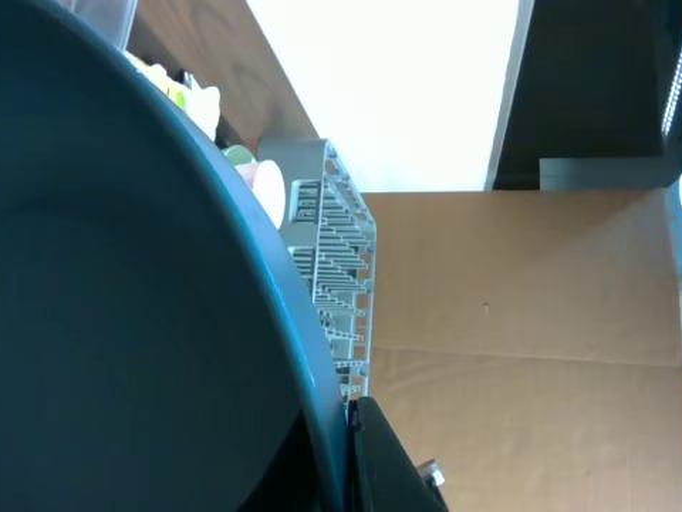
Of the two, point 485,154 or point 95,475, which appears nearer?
point 95,475

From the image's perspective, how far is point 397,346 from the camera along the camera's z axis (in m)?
1.149

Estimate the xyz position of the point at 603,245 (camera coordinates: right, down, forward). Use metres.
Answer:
(0.631, -0.025, 1.114)

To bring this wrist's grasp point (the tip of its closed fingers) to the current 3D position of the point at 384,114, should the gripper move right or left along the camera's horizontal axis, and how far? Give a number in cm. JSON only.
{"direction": "right", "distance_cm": 8.5}

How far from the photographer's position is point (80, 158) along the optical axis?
0.115 m

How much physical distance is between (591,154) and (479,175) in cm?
30.4

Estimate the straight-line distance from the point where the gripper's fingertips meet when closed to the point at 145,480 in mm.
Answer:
67

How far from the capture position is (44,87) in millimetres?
104

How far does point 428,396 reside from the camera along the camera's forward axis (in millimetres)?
1110

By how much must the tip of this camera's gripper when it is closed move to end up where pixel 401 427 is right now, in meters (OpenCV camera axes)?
(0.146, 0.375, 1.006)

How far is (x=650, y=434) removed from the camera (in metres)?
1.010

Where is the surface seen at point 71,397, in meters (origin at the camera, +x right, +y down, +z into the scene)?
(-0.078, 0.041, 0.132)

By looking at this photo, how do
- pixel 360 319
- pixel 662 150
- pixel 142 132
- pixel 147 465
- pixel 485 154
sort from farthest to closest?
pixel 662 150
pixel 360 319
pixel 485 154
pixel 147 465
pixel 142 132

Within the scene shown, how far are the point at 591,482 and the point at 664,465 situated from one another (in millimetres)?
154

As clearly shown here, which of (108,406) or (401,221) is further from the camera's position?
(401,221)

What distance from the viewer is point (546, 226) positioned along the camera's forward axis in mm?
1151

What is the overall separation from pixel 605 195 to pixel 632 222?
0.089 m

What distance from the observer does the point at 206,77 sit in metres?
0.524

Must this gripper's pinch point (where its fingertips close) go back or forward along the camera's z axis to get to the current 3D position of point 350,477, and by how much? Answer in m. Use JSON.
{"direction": "back", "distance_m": 0.023}

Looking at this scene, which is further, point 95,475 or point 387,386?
point 387,386

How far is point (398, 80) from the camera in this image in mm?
784

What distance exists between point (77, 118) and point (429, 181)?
109.8 cm

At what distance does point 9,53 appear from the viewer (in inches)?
3.92

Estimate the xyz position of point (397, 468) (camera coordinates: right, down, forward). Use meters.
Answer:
(0.008, 0.029, 0.063)

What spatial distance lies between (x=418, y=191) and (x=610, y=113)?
506mm

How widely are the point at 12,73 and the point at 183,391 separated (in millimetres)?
87

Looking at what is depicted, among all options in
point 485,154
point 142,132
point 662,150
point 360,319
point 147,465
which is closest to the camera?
point 142,132
